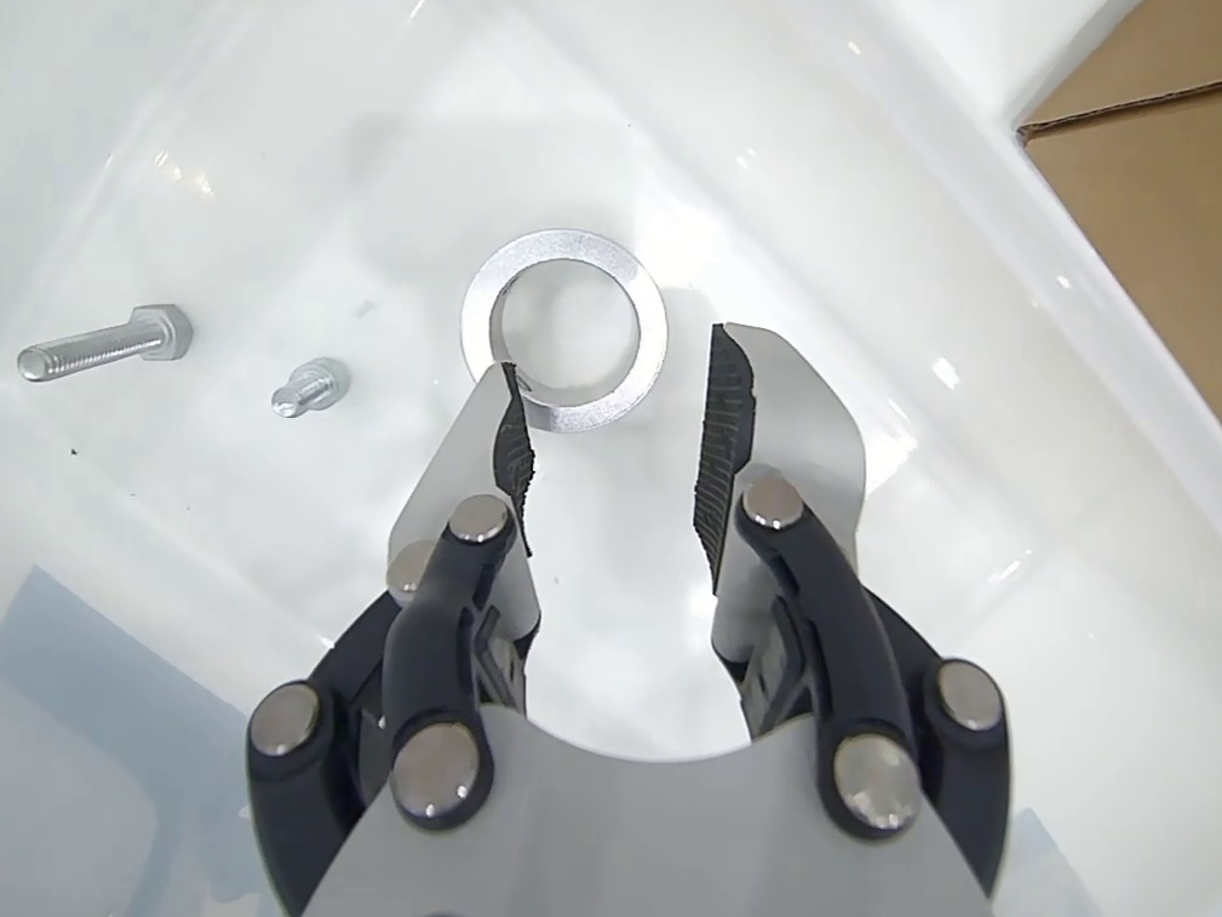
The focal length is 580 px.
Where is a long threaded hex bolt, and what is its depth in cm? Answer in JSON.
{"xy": [107, 344], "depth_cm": 12.8}
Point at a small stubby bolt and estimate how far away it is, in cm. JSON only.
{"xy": [311, 389], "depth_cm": 14.6}
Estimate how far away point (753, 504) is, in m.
0.085
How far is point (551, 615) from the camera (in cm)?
17.9
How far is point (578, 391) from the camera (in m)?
0.160
